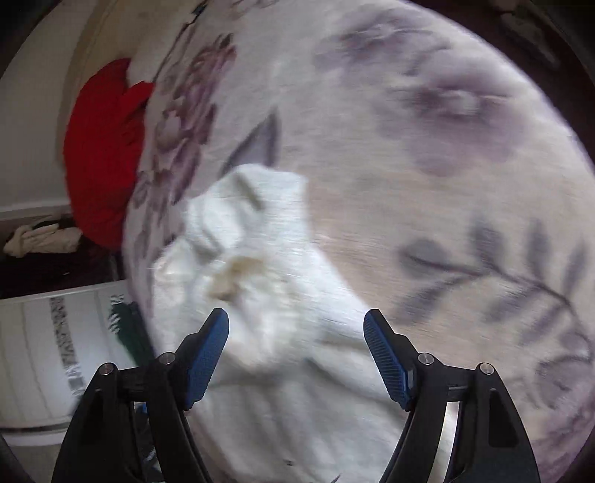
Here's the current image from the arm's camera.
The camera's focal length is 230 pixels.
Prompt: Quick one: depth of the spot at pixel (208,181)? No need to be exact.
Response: About 34 cm.

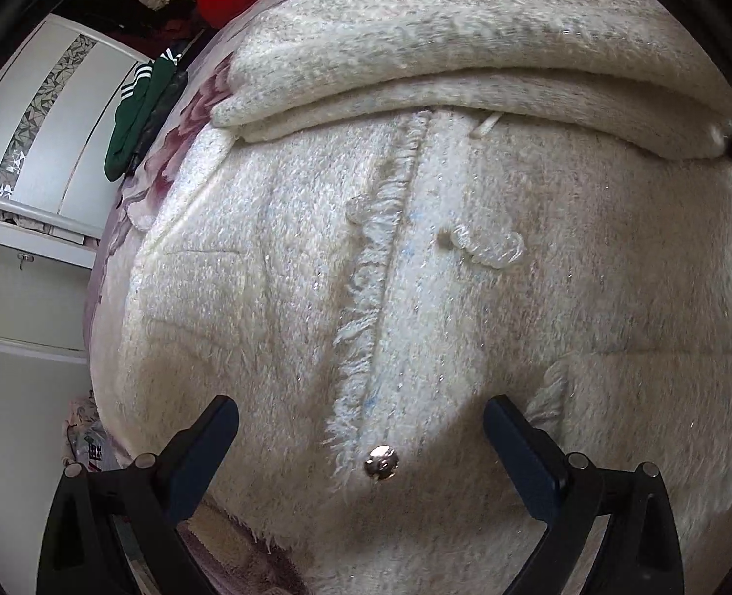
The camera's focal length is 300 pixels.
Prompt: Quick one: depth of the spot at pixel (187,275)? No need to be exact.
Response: About 18 cm.

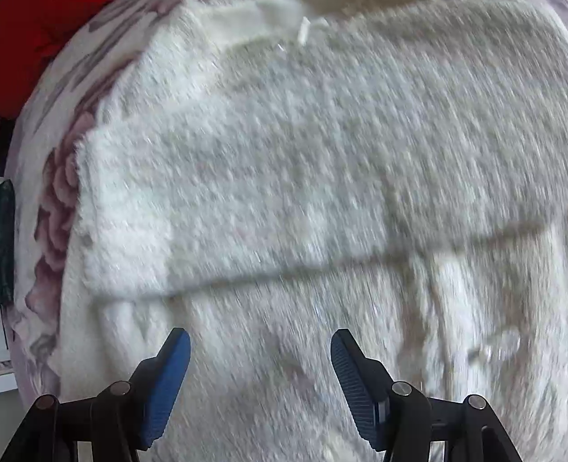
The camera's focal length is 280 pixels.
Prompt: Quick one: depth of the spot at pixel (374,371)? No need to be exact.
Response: About 8 cm.

